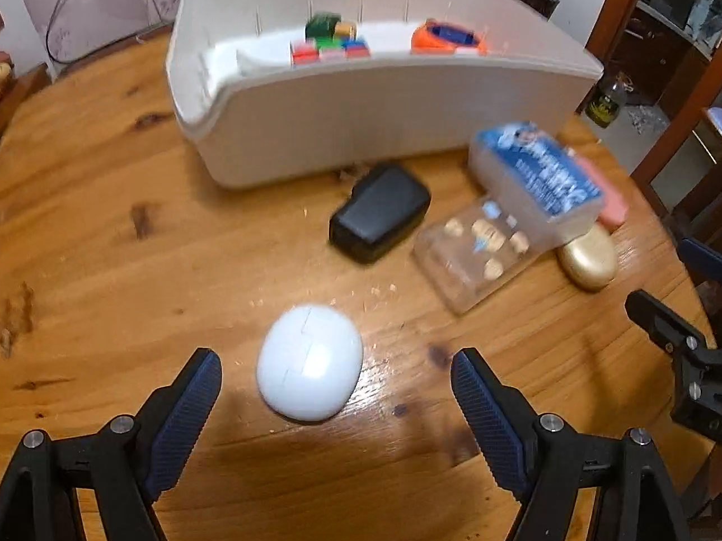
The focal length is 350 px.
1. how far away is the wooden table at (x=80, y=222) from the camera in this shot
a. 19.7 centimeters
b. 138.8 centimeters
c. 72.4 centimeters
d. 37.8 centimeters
a. 19.7 centimeters
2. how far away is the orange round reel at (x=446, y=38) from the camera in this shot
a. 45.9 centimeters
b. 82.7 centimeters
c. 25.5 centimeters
c. 25.5 centimeters
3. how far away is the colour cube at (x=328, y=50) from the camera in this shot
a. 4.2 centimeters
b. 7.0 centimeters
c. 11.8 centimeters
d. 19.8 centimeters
d. 19.8 centimeters
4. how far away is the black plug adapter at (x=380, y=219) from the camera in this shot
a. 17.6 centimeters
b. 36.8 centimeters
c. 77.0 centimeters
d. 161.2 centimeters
a. 17.6 centimeters
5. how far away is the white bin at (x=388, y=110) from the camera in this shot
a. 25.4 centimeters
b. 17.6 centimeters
b. 17.6 centimeters
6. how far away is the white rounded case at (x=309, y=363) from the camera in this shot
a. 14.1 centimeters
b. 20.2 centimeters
a. 14.1 centimeters
